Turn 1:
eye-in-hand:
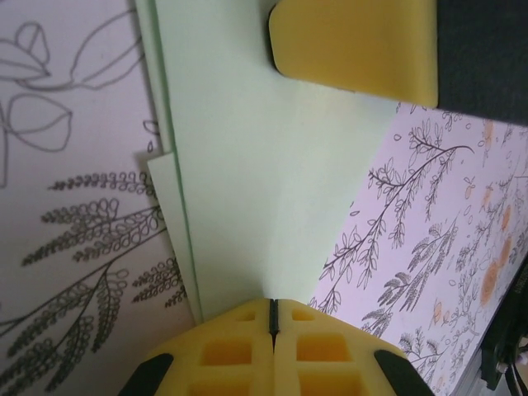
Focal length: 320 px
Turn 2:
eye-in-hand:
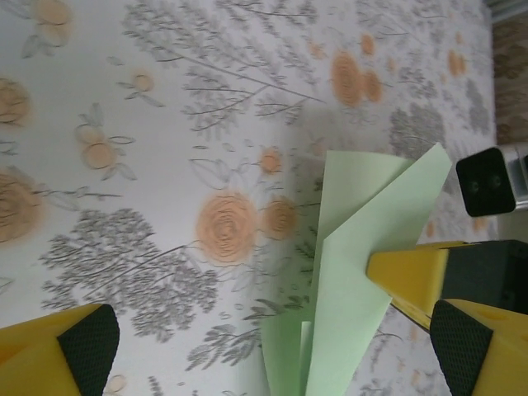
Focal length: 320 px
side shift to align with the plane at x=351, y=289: 45 mm to the right
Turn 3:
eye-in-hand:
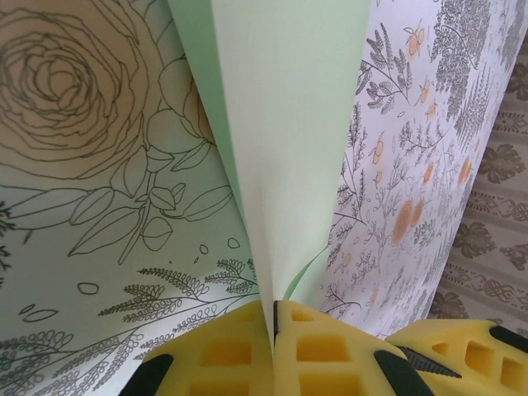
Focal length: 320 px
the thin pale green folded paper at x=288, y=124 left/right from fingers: 5 mm to the right
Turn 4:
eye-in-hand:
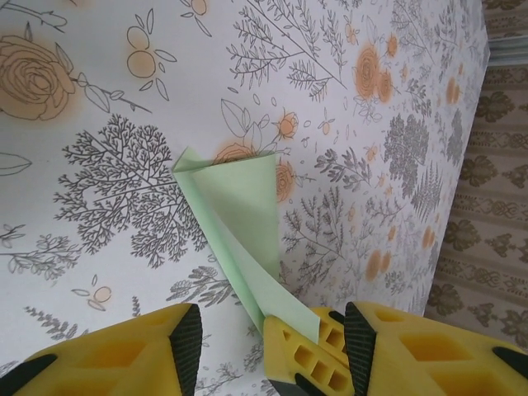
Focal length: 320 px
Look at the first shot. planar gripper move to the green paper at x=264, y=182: 3 mm to the left / 38 mm up
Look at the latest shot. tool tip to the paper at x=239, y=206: 105 mm
